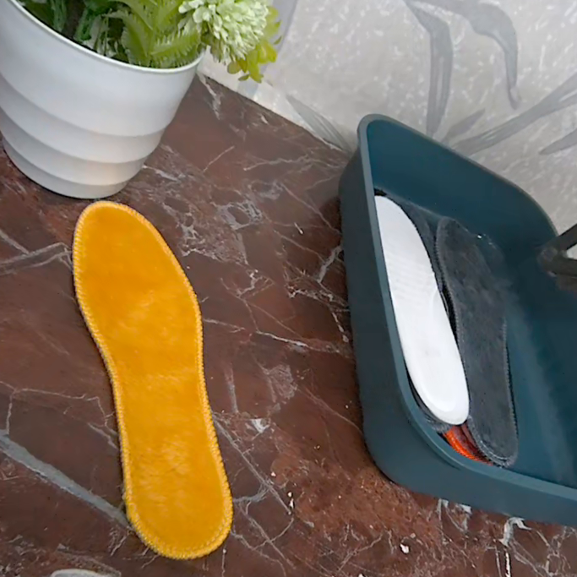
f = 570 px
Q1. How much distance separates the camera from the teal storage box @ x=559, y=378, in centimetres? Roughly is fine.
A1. I'd say 53 centimetres.

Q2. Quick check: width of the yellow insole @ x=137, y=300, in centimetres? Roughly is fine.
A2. Maybe 6 centimetres.

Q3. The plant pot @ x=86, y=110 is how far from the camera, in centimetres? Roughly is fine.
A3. It's roughly 33 centimetres from the lens.

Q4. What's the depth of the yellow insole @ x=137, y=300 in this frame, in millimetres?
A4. The camera is 370 millimetres from the yellow insole @ x=137, y=300.

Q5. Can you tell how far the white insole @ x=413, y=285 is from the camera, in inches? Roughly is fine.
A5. Roughly 18 inches from the viewpoint.

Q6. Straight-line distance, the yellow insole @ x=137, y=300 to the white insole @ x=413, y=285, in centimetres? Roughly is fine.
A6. It's about 21 centimetres.

